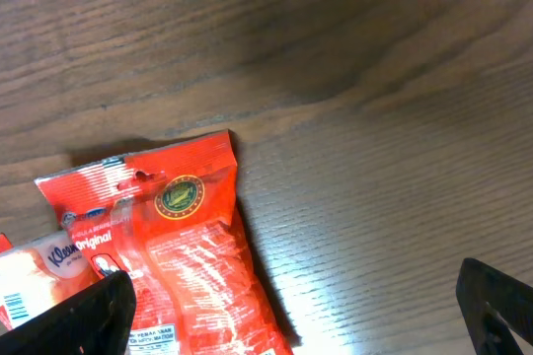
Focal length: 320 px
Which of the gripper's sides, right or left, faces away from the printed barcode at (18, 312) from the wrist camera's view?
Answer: Right
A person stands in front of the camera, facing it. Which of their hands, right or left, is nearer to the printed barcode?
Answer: Right
